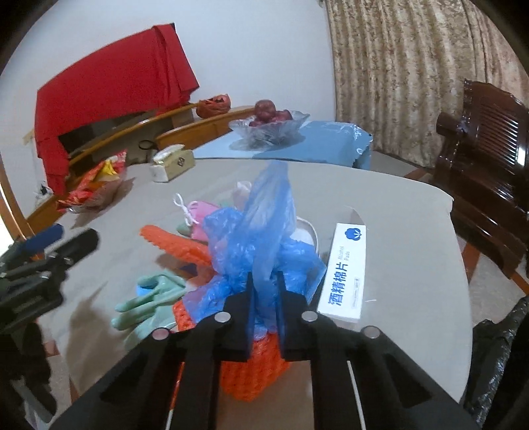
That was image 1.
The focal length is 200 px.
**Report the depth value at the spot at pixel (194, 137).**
~1.172 m.

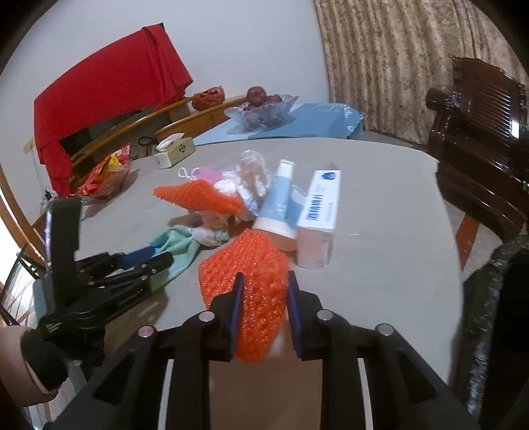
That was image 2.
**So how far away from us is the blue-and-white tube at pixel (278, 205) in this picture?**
~0.189 m.

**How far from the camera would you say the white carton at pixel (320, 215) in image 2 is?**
~0.169 m.

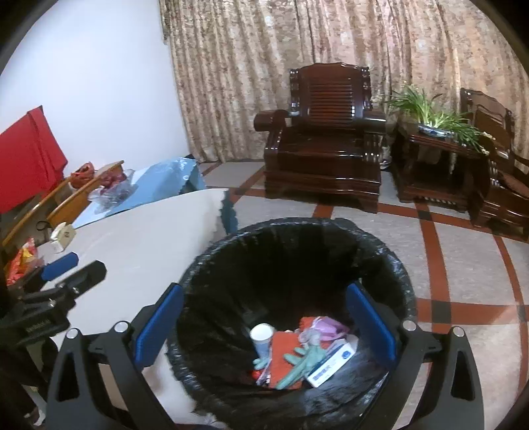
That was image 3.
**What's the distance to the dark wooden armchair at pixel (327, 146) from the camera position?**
~1.262 m.

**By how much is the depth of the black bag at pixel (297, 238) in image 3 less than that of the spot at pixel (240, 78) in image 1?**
1.082 m.

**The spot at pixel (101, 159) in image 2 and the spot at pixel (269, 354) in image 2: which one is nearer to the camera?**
The spot at pixel (269, 354) in image 2.

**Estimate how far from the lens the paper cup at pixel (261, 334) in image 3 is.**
~0.393 m.

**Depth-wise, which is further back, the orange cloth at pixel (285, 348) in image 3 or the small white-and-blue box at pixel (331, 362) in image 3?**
The orange cloth.

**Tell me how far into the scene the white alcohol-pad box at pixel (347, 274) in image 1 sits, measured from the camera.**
~0.144 m.

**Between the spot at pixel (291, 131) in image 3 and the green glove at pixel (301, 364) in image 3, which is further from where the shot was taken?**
The spot at pixel (291, 131) in image 3.

